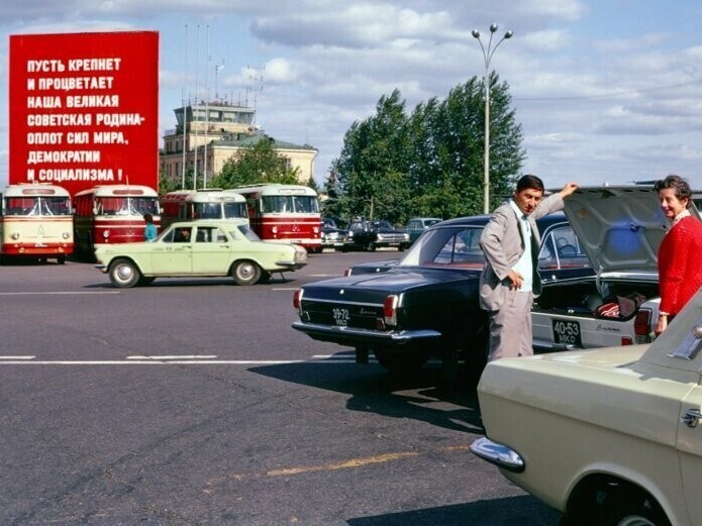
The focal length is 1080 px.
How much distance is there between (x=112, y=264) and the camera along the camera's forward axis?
25043mm

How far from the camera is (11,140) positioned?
44104 mm

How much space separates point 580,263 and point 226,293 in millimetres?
12745

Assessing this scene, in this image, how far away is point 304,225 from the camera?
43072mm

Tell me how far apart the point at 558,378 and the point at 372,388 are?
587 centimetres

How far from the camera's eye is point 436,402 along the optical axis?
9.36 metres

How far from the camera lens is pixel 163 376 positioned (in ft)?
36.2

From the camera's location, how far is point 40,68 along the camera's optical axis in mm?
44427

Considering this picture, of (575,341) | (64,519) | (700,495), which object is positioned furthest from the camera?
(575,341)

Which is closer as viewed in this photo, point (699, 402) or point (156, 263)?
point (699, 402)

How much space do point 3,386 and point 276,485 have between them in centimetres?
479

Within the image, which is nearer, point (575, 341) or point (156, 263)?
point (575, 341)

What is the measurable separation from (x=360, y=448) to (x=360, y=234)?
47.8 meters

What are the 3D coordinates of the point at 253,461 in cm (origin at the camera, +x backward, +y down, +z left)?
(-715, 132, 65)

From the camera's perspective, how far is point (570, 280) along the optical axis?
9630mm

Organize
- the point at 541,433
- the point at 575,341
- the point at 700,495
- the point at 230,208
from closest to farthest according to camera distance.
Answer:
the point at 700,495 → the point at 541,433 → the point at 575,341 → the point at 230,208

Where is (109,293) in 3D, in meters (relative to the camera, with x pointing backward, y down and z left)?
(-23.08, 0.65, 5.15)

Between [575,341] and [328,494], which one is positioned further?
[575,341]

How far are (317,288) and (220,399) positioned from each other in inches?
54.8

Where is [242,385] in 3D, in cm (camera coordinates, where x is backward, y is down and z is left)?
(-1040, 118, 104)

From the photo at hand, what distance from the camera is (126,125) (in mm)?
44112

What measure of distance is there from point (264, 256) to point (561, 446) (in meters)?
21.2

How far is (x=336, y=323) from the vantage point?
9.79 metres
